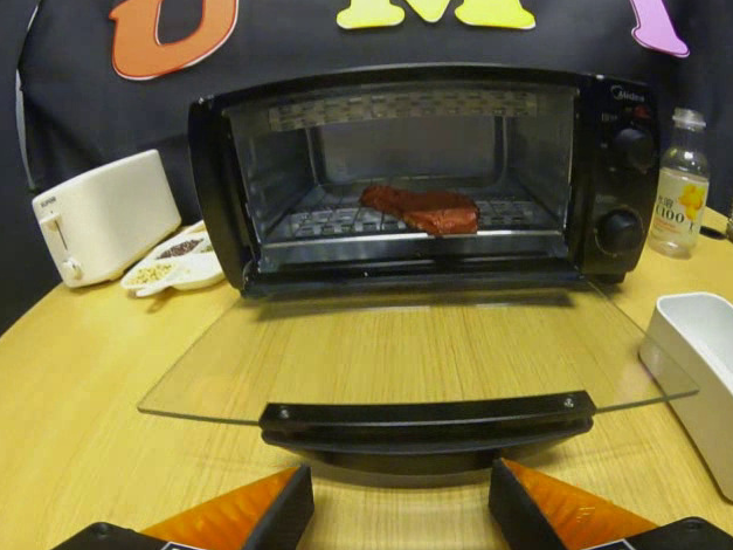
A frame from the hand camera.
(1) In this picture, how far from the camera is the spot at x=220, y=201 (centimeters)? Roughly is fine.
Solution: About 27cm from the camera.
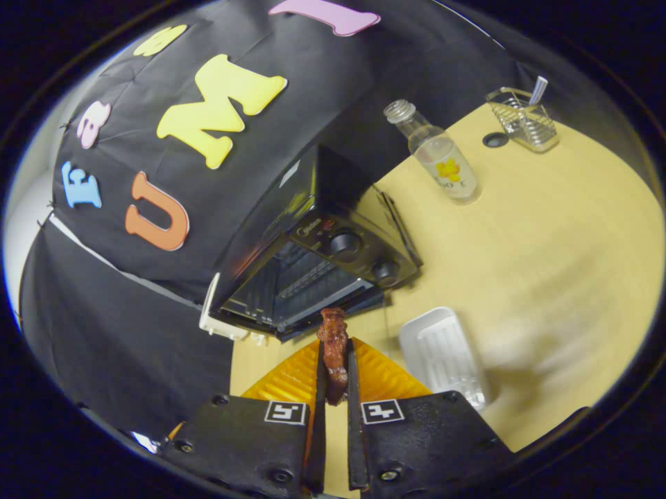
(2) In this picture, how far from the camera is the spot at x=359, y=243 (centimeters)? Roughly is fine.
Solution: About 23cm from the camera.
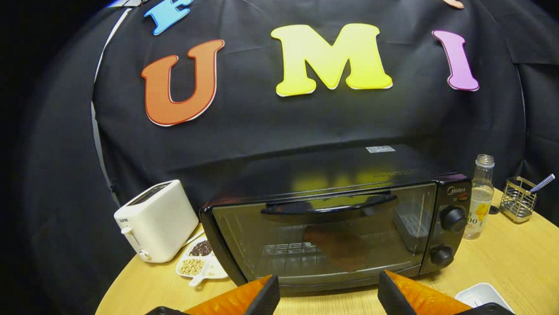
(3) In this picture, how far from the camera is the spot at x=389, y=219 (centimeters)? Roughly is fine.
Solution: About 20cm from the camera.
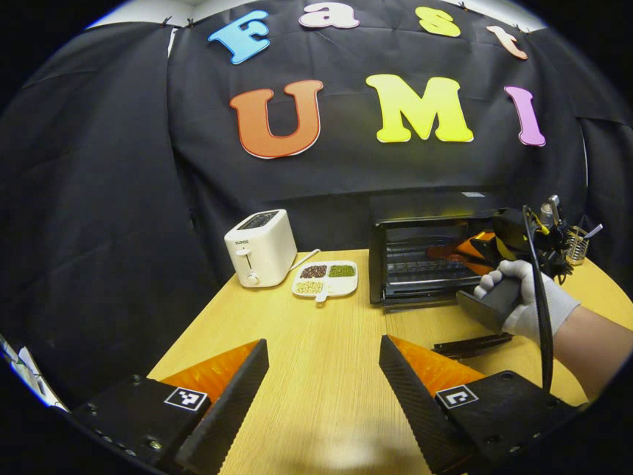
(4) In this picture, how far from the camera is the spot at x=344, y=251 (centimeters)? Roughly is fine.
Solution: About 71cm from the camera.
